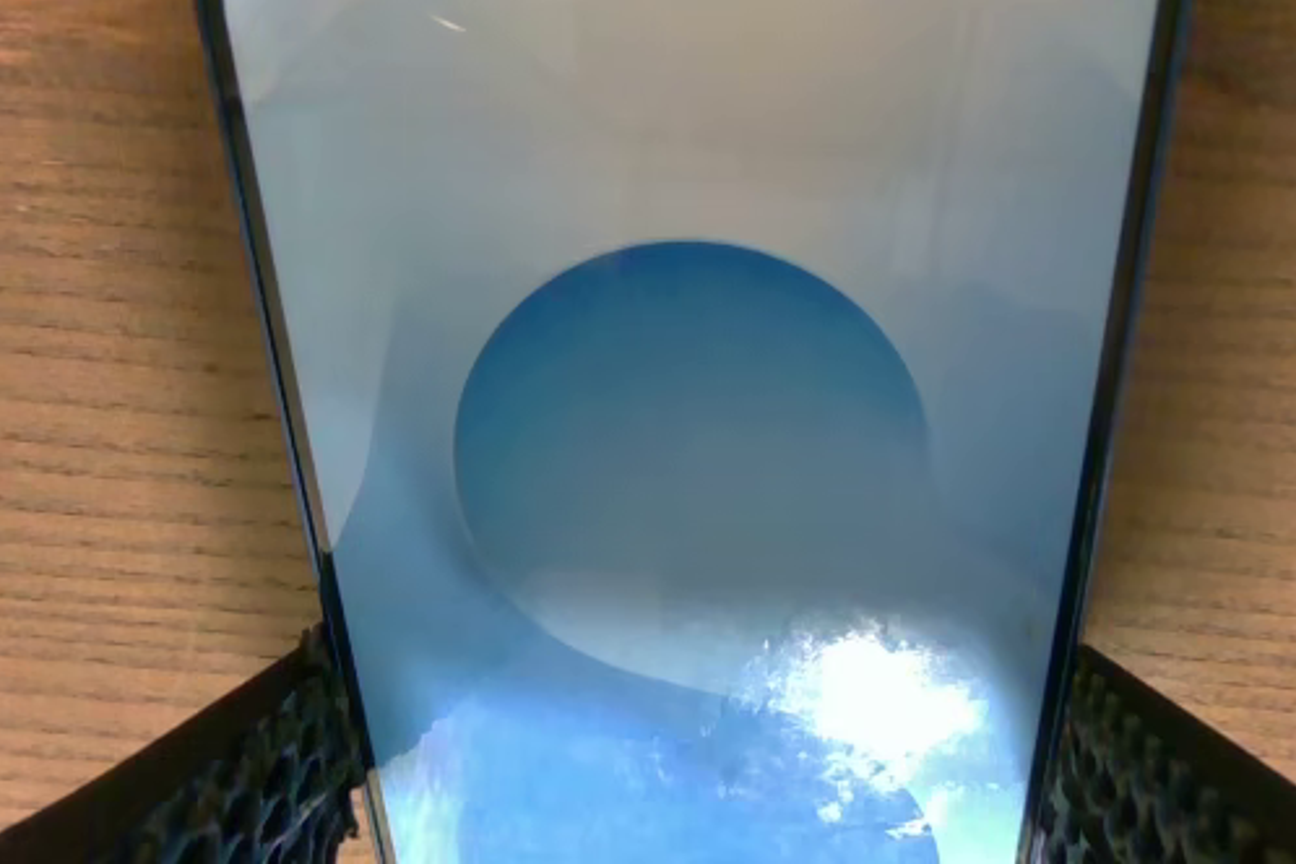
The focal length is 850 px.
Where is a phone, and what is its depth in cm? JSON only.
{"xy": [693, 186], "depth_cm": 7.0}
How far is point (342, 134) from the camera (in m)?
0.069
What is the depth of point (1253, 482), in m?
0.086
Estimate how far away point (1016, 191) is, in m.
0.070
